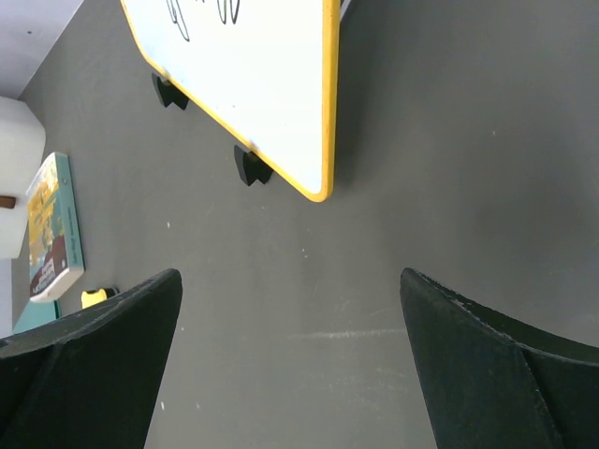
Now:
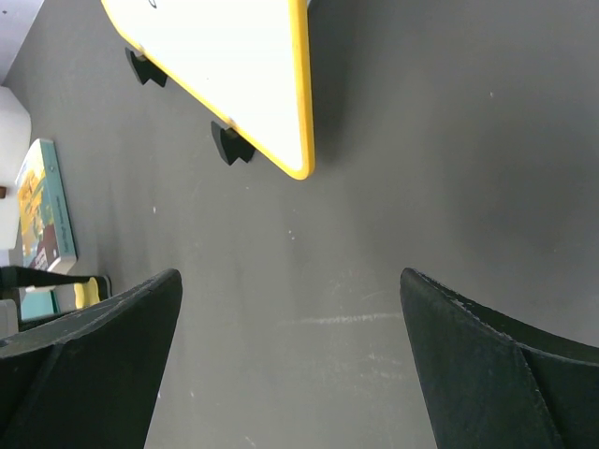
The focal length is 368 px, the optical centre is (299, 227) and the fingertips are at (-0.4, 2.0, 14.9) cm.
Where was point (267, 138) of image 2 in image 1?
[287, 163]
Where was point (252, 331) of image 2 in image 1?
[261, 344]
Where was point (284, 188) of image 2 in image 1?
[300, 209]
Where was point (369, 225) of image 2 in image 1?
[380, 246]
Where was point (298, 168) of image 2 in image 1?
[317, 191]
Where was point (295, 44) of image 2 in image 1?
[325, 84]
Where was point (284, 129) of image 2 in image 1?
[306, 156]
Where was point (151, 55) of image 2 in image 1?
[176, 81]
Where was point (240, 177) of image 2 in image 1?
[257, 197]
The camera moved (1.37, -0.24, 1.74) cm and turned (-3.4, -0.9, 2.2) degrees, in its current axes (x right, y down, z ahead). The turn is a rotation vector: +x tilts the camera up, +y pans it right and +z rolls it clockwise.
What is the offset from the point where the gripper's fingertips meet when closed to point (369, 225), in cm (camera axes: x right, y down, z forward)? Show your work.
In image 1: (380, 246)
Lens distortion: small
With the camera's turn undone = (380, 246) rotated by (3.4, 0.9, -2.2) degrees = (386, 221)
Shift in x = 386 - 369 = 17 px
Pixels from centre = 386 - 299 = 87 px
Depth = (focal length * move right - pixels from centre * move ahead) / shift = (368 * 1.37 - 87 * 1.74) / 17 = (504.16 - 151.38) / 17 = 352.78 / 17 = 20.8 cm
Right of the camera = (x - centre x) * depth / focal length = (369 - 299) * 20.8 / 368 = 4.0 cm
Down from the camera = (y - centre y) * depth / focal length = (225 - 227) * 20.8 / 368 = -0.1 cm
Offset = (right, down, depth) - fingertips = (4.0, -0.1, 20.8) - (-0.4, 2.0, 14.9) = (4.4, -2.1, 5.9) cm
Is that point where the fingertips would close? no
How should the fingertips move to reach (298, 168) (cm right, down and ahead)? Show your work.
In image 1: (317, 191)
Lens distortion: small
With the camera's turn undone = (317, 191) rotated by (3.4, 0.9, -2.2) degrees = (321, 168)
Shift in x = 321 - 298 = 23 px
Pixels from centre = 321 - 299 = 22 px
Depth = (focal length * move right - pixels from centre * move ahead) / shift = (368 * 1.37 - 22 * 1.74) / 23 = (504.16 - 38.28) / 23 = 465.88 / 23 = 20.3 cm
Right of the camera = (x - centre x) * depth / focal length = (298 - 299) * 20.3 / 368 = -0.1 cm
Down from the camera = (y - centre y) * depth / focal length = (168 - 227) * 20.3 / 368 = -3.3 cm
Offset = (right, down, depth) - fingertips = (-0.1, -3.3, 20.3) - (-0.4, 2.0, 14.9) = (0.3, -5.3, 5.4) cm
Is that point where the fingertips would close? no
